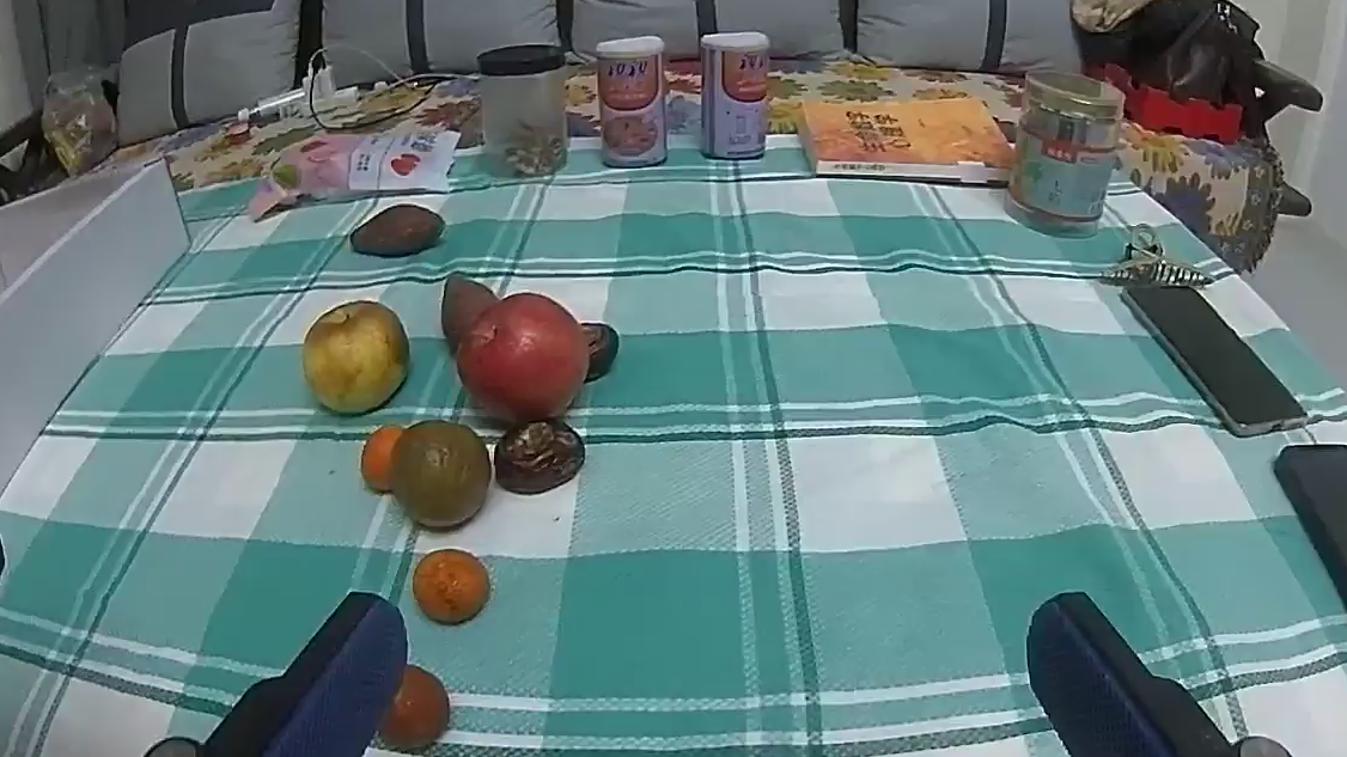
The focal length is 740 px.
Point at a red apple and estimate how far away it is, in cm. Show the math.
Pixel: (524, 348)
Opposite edges: (487, 414), (559, 305)
Apparent size = √((559 - 487)² + (414 - 305)²) = 131 px
Actual size ≈ 6.6 cm
Distance = focal length · actual size / apparent size = 740 · 6.6 / 131 = 37.3 cm
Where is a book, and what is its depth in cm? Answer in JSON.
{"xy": [930, 138], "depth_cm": 67.9}
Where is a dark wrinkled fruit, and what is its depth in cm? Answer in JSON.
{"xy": [404, 230], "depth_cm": 53.5}
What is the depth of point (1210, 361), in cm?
41.3
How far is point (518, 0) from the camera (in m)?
1.307
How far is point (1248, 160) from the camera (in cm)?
105.8
